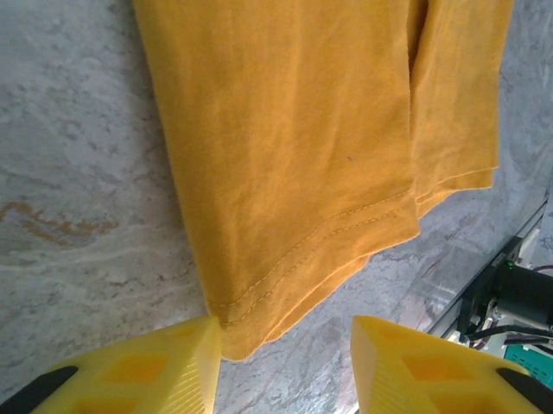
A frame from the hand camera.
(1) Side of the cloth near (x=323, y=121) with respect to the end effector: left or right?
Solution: right
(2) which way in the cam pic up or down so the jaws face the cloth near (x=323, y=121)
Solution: up
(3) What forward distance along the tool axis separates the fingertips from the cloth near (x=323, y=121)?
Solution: approximately 4.2 centimetres
